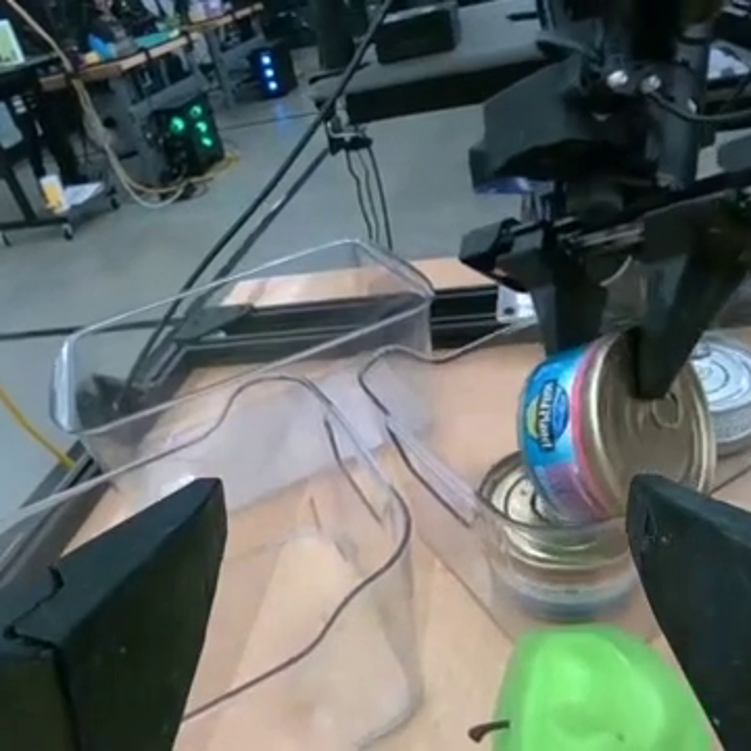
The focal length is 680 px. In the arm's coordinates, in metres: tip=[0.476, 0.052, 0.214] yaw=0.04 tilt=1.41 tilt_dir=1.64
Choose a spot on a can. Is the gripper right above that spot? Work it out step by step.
Can: pixel (553, 524)
Where the gripper would land: below the image
Offset right in the image ≈ 0.045 m
Offset up in the image ≈ 0.145 m
Image right, in the arm's axes = (cos(yaw), sin(yaw)) = (cos(0.04), sin(0.04)) = (0.999, 0.040)
Image up, in the arm's axes = (-sin(yaw), cos(yaw)) = (-0.040, 0.999)
Move = offset right · image right + offset up · image up = 0.045 · (0.999, 0.040) + 0.145 · (-0.040, 0.999) = (0.039, 0.147) m
Target = tip + move = (0.476, 0.052) + (0.039, 0.147) = (0.515, 0.199) m
Length of the move = √(0.039² + 0.147²) = 0.152 m
Lined up (within 0.02 m)? 0.152 ≥ 0.02, so no
